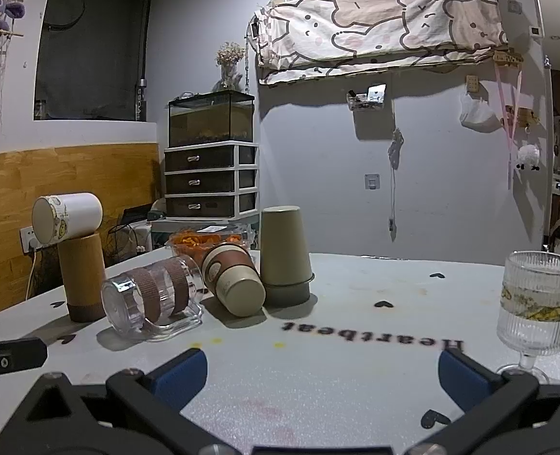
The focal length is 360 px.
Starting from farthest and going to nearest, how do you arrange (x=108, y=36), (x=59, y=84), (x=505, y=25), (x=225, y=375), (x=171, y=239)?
(x=108, y=36), (x=59, y=84), (x=505, y=25), (x=171, y=239), (x=225, y=375)

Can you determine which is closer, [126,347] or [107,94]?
[126,347]

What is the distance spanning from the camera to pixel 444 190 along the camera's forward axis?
1.163 metres

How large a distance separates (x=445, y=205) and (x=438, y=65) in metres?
0.506

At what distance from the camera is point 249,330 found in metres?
0.420

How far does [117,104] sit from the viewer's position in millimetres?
1495

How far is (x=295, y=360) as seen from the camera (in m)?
0.348

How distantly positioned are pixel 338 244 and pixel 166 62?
3.942ft

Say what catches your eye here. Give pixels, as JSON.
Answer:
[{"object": "ribbed stemmed glass", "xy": [537, 308]}]

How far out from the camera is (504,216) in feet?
3.530

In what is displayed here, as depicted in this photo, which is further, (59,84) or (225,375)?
(59,84)

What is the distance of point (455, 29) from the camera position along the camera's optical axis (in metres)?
1.013

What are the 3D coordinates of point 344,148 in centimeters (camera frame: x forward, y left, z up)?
(129.5, -23.3, 29.4)

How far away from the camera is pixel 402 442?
0.214 metres

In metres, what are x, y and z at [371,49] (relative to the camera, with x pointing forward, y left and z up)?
(1.148, -0.305, 0.645)

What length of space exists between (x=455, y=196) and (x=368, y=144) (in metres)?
0.364

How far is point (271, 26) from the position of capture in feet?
4.257

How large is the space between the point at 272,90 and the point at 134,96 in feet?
2.400
